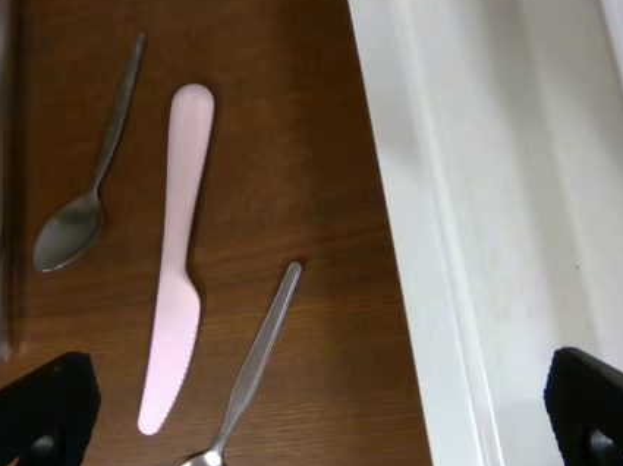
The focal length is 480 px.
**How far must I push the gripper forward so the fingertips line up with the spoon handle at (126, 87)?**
~7.5 inches

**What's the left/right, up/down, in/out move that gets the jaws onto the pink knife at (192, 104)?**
left: 2.7 inches, up: 0.5 inches, forward: 6.8 inches

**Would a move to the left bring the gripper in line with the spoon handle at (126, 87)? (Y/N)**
Y

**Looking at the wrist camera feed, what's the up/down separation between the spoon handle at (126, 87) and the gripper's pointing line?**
up: 0.7 inches

